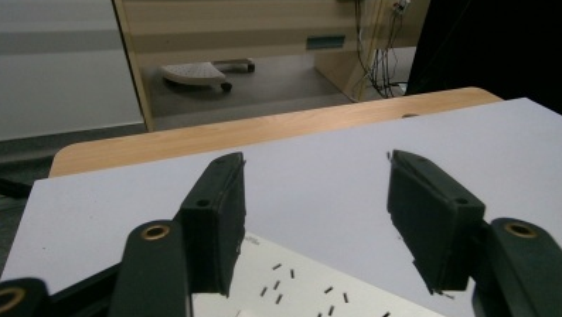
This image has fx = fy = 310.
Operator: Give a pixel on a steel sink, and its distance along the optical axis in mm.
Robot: I don't see a steel sink.
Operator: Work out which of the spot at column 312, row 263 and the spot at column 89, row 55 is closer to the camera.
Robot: The spot at column 312, row 263.
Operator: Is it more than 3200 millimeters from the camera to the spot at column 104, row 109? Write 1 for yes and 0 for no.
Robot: 0
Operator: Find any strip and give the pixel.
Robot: column 329, row 290
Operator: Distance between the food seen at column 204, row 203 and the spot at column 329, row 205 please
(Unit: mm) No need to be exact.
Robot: I can't spot any food.
